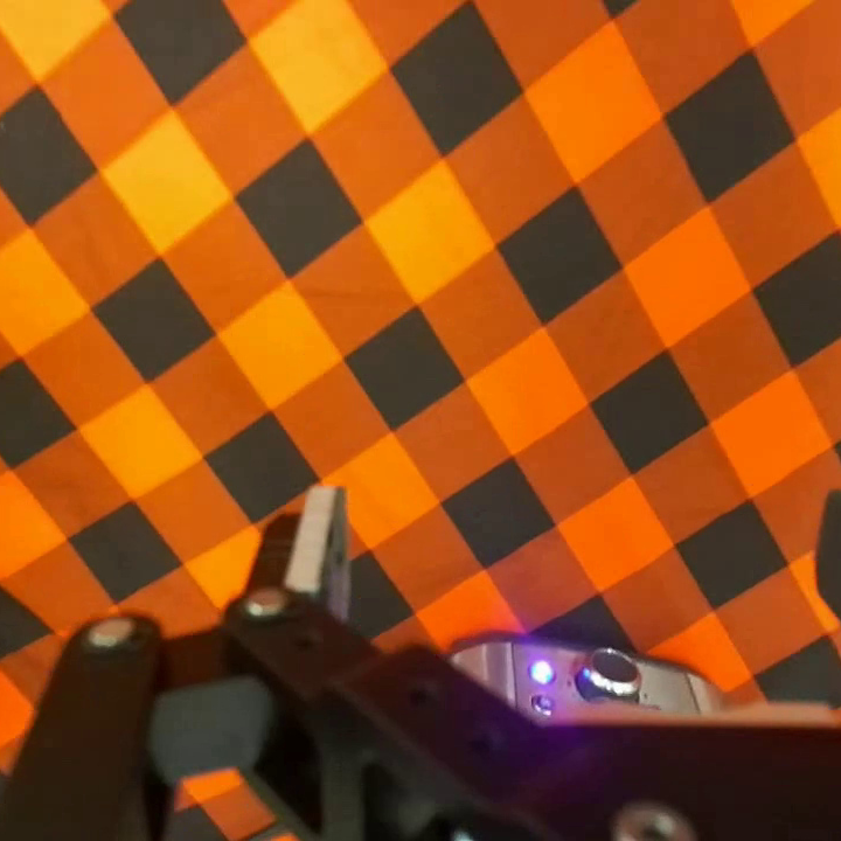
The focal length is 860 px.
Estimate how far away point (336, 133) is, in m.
0.347
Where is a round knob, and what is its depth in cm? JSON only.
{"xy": [606, 675], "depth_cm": 36.7}
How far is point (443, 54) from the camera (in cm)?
33.5
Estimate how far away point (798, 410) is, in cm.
37.3
